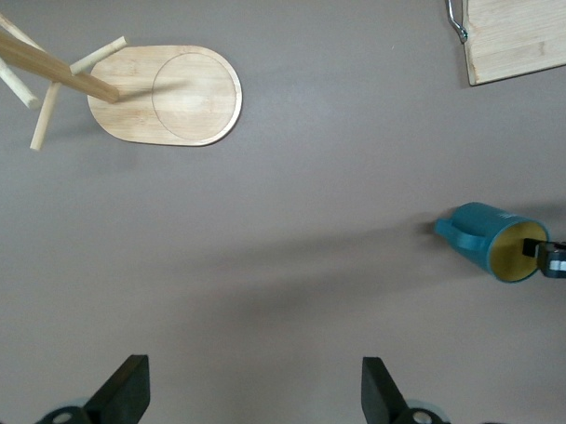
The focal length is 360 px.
Question: Lateral shift needed to align the end effector with the pale board at <180, 92>? Tell me briefly.
Answer: For the pale board at <180, 92>: 131 mm to the left.

Question: How far in front of the end effector tip, along its axis, is the cup? Tell me briefly.
Answer: Roughly 271 mm ahead of the tips.

Question: How far past the fingertips, in the pointing direction, is the pale board at <180, 92>? Tell me briefly.
Answer: Estimated 364 mm.

Question: Is the gripper more to the left than the cup is?
Answer: yes

Question: in gripper frame, up/down to the pale board at <180, 92>? Tell me briefly.
Answer: 222 mm up in the tool frame.

